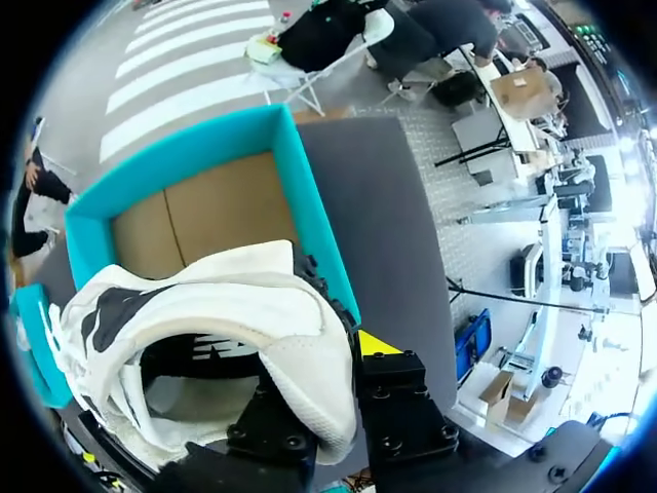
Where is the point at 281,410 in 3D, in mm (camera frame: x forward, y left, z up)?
(60, 22, -56)

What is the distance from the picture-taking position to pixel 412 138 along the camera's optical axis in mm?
1431

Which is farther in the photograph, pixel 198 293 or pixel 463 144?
pixel 463 144

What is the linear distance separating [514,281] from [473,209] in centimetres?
123.3

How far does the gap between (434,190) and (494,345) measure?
204.0cm

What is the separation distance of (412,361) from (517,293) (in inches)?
115.08

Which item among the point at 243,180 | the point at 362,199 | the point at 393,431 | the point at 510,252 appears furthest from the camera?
the point at 510,252

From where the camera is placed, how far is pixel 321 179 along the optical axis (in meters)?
0.39

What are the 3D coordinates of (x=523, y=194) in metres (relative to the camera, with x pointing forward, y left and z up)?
(2.248, -2.621, 0.846)

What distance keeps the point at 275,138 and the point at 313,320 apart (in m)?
0.31

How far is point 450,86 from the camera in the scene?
1387 mm

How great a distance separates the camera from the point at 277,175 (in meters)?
0.35

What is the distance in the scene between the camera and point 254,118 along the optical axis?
0.22 m

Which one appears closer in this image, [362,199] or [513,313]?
[362,199]

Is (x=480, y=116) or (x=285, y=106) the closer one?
(x=285, y=106)

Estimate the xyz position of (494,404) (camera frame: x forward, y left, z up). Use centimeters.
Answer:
(112.8, -126.4, -126.5)

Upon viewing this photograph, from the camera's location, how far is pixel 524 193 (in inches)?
89.64

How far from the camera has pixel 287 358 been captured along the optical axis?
0.07 m

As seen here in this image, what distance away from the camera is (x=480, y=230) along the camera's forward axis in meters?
1.75

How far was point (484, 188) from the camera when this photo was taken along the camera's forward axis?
1800 mm

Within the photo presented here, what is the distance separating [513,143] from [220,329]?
1444mm

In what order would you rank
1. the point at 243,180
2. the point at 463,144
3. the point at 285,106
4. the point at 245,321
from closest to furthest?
the point at 245,321, the point at 285,106, the point at 243,180, the point at 463,144

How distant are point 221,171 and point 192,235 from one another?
4.69 inches
